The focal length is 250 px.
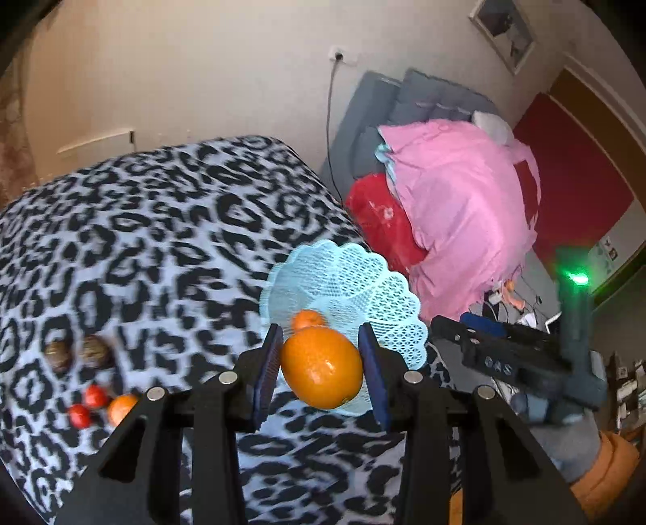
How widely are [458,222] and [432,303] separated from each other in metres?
0.376

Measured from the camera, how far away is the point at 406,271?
3.722 ft

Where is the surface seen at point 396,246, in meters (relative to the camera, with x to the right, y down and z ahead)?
(0.371, -0.100, 1.169)

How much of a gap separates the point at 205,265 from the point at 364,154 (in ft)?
3.900

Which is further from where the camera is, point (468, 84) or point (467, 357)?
point (468, 84)

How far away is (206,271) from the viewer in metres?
0.294

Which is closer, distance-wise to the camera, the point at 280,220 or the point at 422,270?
the point at 280,220

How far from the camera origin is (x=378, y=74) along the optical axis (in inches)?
39.62

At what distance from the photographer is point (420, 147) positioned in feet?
3.626

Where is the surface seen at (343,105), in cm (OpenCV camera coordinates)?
(13.0, -89.8, 117.5)

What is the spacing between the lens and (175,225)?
12.11 inches

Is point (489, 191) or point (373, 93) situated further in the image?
point (373, 93)

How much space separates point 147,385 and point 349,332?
263 millimetres

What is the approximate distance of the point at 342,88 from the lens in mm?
1073

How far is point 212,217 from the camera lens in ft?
1.110

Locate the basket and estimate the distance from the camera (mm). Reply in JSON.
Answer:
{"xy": [351, 283], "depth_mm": 356}

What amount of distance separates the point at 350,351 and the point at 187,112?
3.891 feet

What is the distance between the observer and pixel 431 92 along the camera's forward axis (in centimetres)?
100.8
